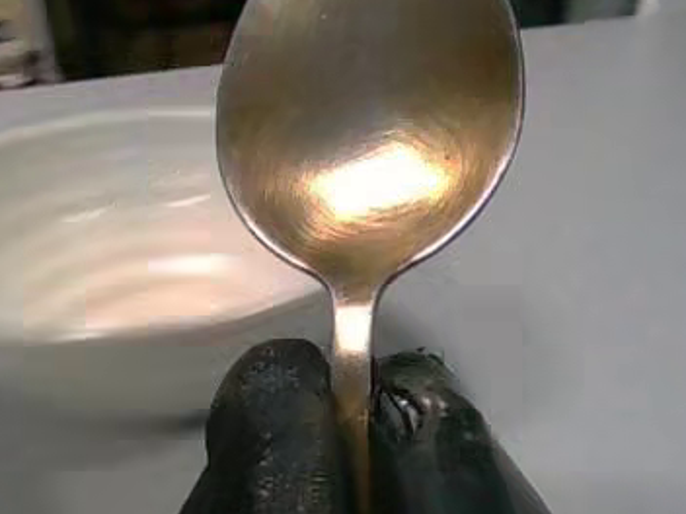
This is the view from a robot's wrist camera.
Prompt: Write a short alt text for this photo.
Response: A shiny metal spoon held upright between two black gripper fingers, with a white dish on a pale surface behind it.

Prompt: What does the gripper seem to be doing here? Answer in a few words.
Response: Holding up a spoon

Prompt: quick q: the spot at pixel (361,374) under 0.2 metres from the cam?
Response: yes

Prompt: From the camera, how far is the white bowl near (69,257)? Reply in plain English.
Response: Looks like 0.26 metres.

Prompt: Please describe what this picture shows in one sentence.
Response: Two dark gripper fingers pinch the handle of a metal spoon whose bowl reflects a bright light, while a blurry white dish sits on a light-coloured surface to the left.

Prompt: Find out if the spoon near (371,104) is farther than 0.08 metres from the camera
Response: yes

